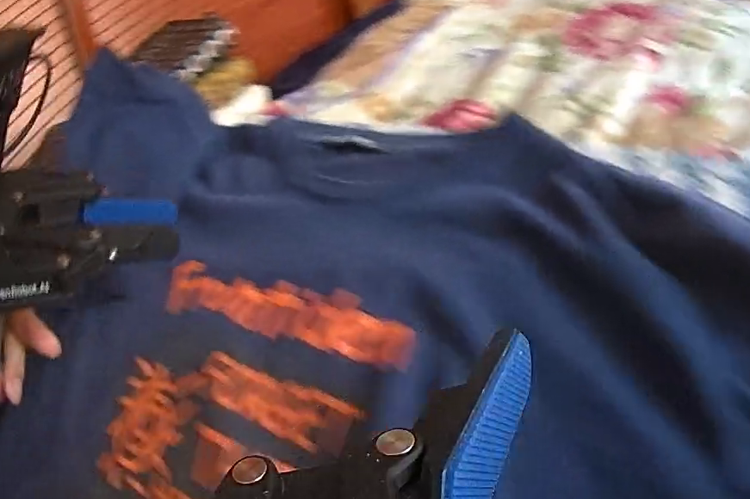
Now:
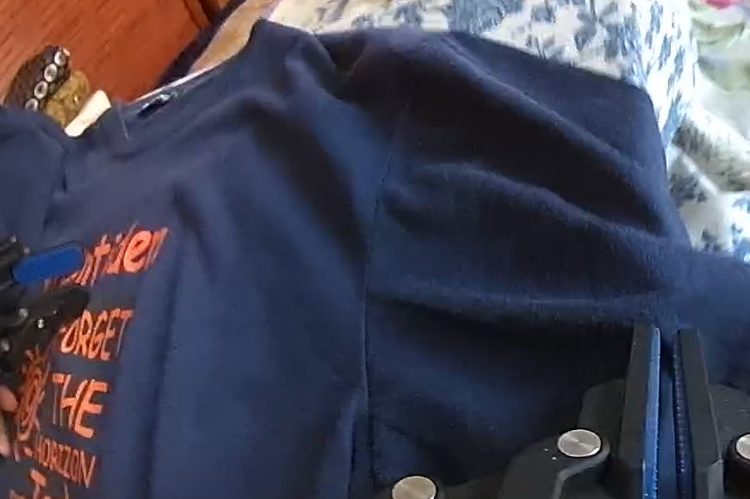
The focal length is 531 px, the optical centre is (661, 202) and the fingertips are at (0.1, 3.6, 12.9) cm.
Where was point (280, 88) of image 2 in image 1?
[553, 210]
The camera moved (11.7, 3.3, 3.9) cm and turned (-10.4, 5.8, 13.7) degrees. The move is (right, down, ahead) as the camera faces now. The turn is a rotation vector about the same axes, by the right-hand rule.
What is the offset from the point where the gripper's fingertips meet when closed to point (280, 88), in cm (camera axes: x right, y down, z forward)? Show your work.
Match in image 1: (553, 210)
Lens distortion: too large to triangulate
Depth ~ 21.7 cm
Right of the camera ~ -19.7 cm
Down from the camera ~ -5.9 cm
Offset = (right, down, depth) - fingertips = (-19.7, -5.9, 21.7) - (0.1, 3.6, 12.9) = (-19.8, -9.5, 8.8) cm
Would closing now pinch that exact spot? no
